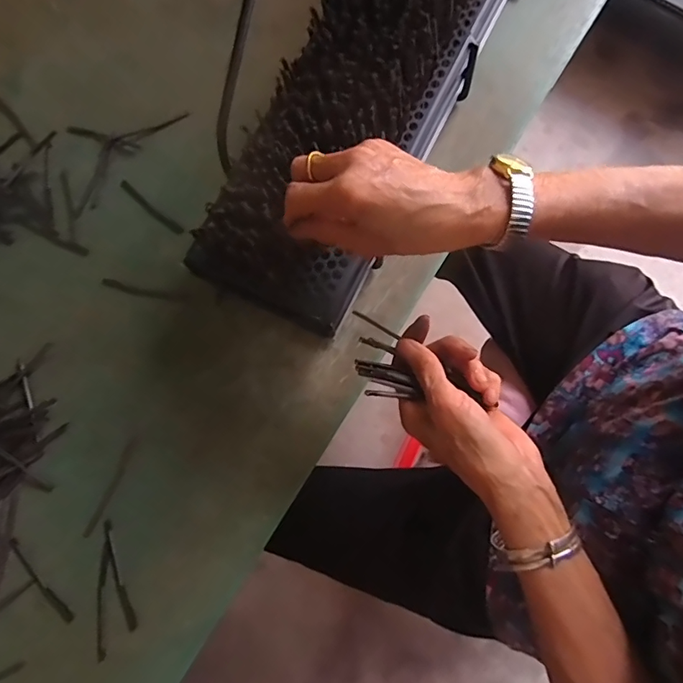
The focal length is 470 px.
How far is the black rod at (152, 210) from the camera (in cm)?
53.0
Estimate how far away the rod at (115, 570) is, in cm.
44.4
